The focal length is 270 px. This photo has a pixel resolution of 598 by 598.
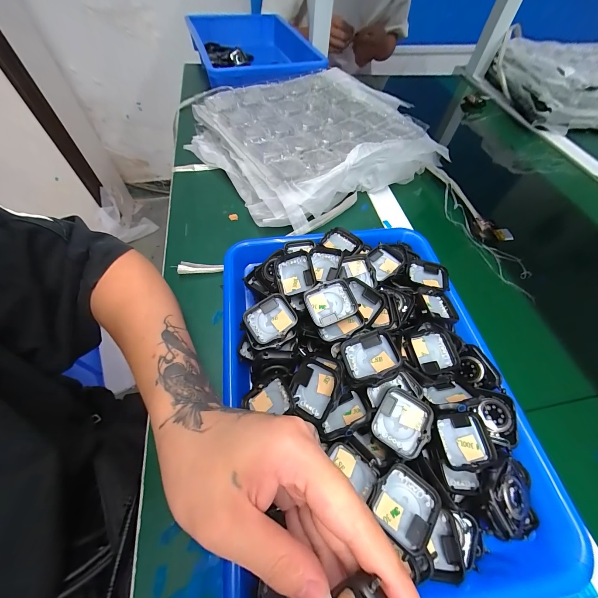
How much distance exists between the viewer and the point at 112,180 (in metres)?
1.20

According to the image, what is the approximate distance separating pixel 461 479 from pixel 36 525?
0.35m

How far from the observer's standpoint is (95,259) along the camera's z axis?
24.7 centimetres

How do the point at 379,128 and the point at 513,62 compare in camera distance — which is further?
the point at 513,62

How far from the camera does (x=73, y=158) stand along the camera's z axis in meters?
1.02

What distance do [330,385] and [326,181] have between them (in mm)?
251

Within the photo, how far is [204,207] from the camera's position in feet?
1.34

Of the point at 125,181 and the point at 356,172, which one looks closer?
the point at 356,172

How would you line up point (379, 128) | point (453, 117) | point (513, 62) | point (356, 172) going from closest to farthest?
1. point (356, 172)
2. point (379, 128)
3. point (513, 62)
4. point (453, 117)

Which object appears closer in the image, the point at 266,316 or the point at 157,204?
the point at 266,316

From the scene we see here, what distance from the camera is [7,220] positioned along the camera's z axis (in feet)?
0.68

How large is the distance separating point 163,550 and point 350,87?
656 millimetres

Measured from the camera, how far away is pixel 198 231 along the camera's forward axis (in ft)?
1.26

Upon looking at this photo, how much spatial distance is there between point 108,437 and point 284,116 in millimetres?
529

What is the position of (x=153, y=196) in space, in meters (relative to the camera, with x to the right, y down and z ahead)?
(-0.812, -0.575, 1.489)

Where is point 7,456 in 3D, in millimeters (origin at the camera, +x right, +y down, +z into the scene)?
(-233, 126, 213)

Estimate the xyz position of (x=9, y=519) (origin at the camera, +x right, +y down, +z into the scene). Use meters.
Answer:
(-0.231, 0.176, 0.213)

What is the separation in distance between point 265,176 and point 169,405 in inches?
11.06

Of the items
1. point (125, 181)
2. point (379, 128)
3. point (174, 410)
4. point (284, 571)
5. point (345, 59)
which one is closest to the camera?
point (284, 571)

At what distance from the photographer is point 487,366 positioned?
24.3 cm

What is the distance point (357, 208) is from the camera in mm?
399

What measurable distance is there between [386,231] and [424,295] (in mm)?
103

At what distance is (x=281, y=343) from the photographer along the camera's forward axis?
0.23 meters
